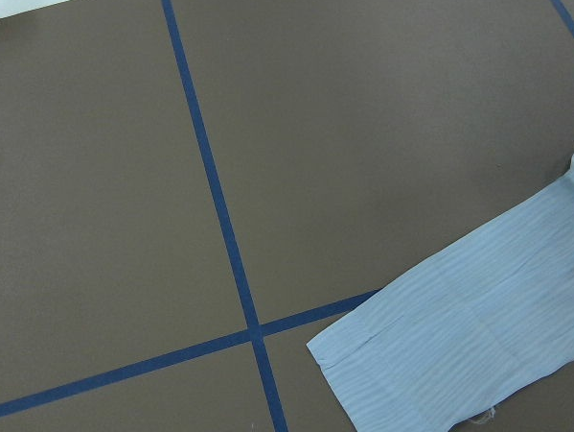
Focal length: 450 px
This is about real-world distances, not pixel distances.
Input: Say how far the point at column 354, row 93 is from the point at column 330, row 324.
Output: Roughly 22.5 cm
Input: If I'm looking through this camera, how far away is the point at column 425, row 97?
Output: Roughly 44.1 cm
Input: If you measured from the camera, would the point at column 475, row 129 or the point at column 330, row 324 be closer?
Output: The point at column 330, row 324
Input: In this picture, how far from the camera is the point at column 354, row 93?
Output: Roughly 44.3 cm
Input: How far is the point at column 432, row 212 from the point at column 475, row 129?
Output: Roughly 9.8 cm
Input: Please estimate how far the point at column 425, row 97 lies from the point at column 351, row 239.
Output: Roughly 16.5 cm
